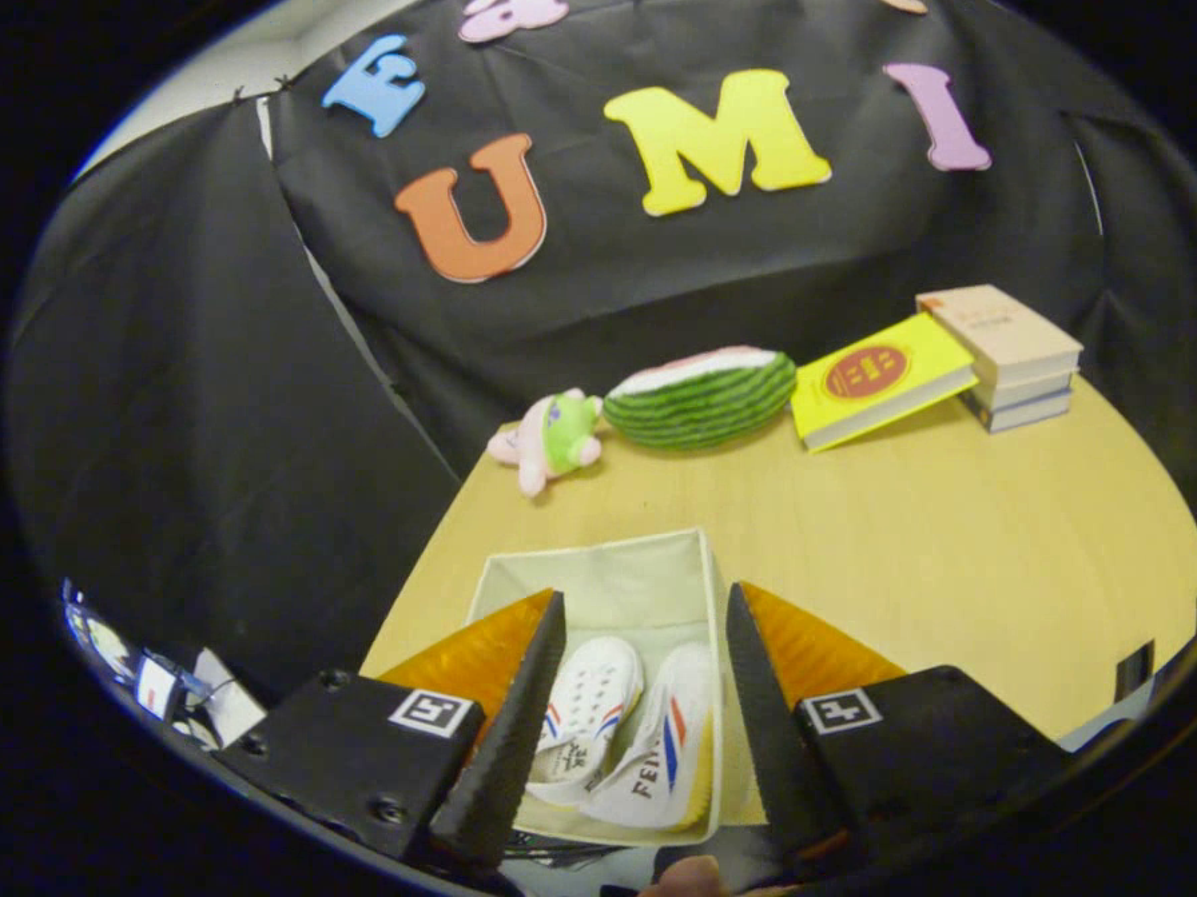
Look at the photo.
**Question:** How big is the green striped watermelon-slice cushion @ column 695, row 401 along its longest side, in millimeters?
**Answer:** 284 mm

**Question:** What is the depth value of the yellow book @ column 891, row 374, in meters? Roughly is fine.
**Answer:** 0.53 m

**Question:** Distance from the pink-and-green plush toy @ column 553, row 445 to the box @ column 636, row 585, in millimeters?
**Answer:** 335 mm

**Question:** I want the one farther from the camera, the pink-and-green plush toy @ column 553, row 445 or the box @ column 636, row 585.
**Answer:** the pink-and-green plush toy

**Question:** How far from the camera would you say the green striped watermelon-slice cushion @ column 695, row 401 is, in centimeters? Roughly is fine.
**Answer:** 58 cm

